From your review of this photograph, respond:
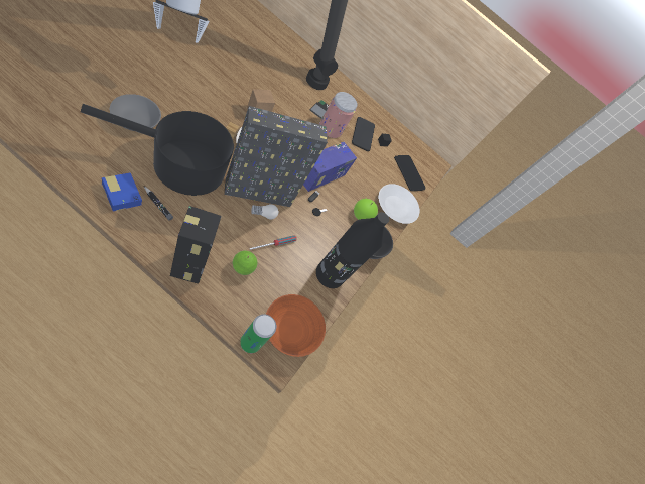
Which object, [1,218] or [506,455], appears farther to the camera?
[506,455]

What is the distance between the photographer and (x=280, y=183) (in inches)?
45.82

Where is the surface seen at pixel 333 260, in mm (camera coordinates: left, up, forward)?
(-27, -48, 1093)

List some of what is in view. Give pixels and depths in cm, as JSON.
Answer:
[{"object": "phone", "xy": [363, 134], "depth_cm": 154.0}, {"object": "box", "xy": [331, 165], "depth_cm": 128.1}]

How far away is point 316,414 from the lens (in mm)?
1834

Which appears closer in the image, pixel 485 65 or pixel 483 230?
pixel 485 65

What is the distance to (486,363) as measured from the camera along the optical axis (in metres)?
2.312

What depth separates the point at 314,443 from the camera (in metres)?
1.774

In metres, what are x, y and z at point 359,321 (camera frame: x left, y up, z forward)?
(-0.186, -0.399, 2.138)

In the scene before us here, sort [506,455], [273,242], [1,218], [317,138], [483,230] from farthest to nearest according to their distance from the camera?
[483,230]
[506,455]
[1,218]
[273,242]
[317,138]

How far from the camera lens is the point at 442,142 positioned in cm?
162.5

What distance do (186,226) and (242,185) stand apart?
1.040ft

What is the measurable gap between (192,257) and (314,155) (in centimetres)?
39.2

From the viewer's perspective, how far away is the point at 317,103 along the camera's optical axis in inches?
60.62

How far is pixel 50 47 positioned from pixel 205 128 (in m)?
0.505

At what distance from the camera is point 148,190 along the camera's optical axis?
110.3 cm

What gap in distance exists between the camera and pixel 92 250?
5.933 ft

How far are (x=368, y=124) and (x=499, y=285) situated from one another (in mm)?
1580
